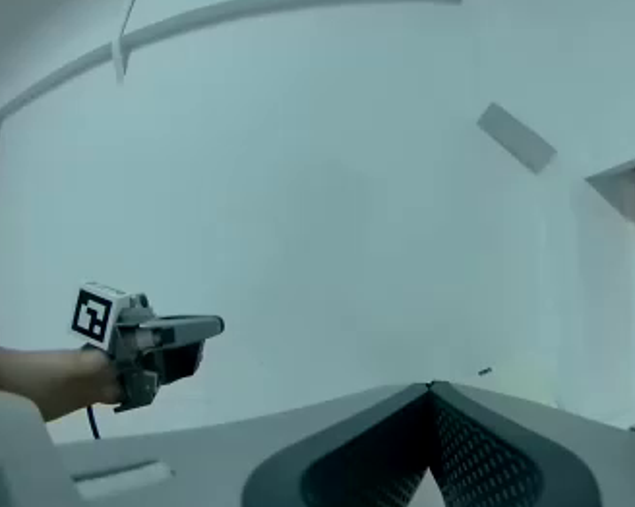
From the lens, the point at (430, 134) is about 29.3 in away.
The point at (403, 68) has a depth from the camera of 30.2 in.
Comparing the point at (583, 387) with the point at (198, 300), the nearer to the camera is the point at (583, 387).
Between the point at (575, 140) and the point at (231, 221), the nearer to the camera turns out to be the point at (575, 140).
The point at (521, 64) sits 20.8 in from the camera.
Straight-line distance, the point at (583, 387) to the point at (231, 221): 42.3 in.
